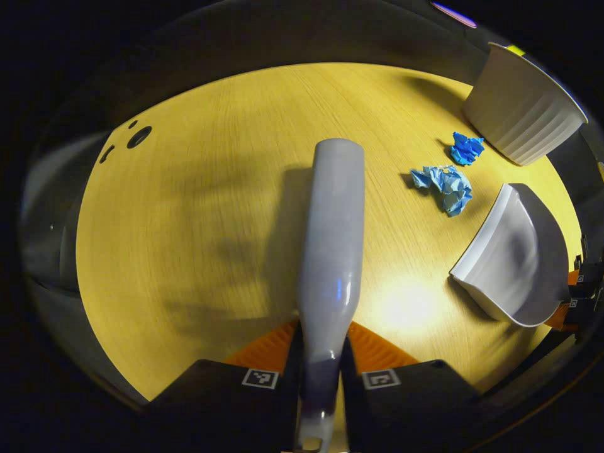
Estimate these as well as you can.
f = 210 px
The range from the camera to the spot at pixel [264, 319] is 13.5 cm.
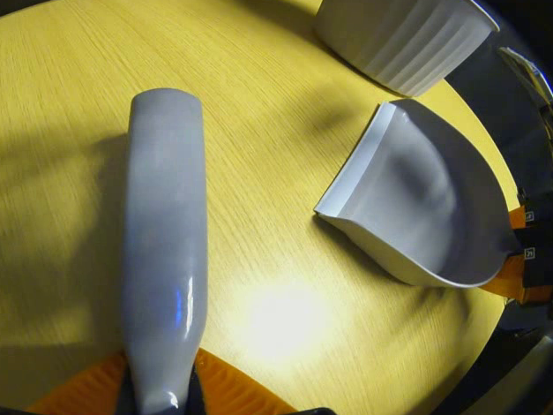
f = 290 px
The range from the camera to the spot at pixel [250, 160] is 16.6 cm.
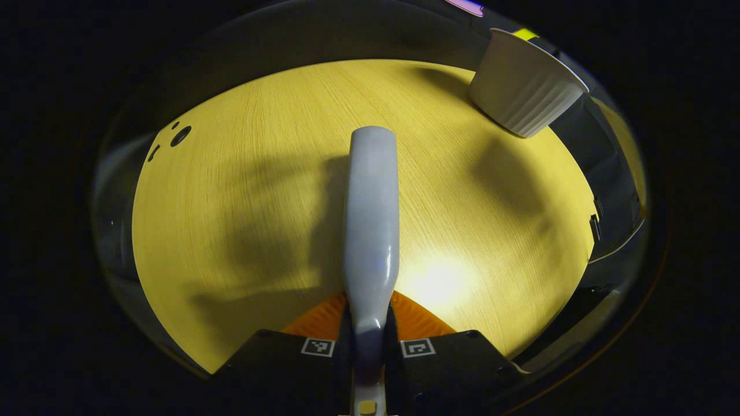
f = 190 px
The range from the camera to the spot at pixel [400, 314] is 9.6 cm.
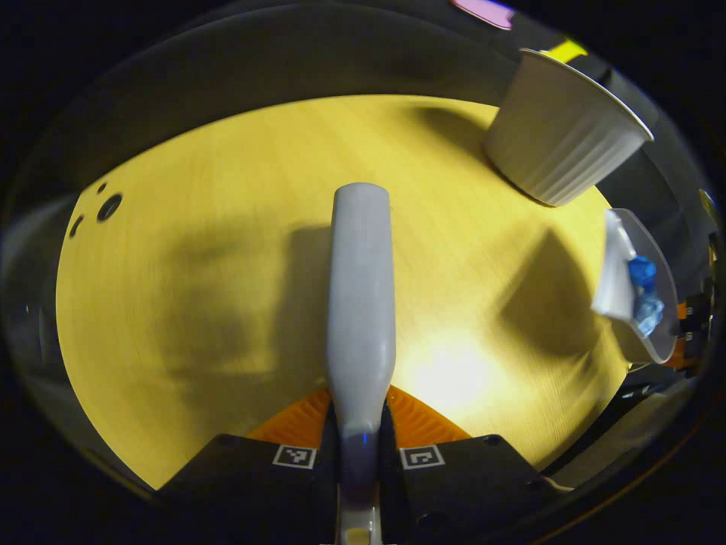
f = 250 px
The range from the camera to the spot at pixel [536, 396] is 14.3 cm.
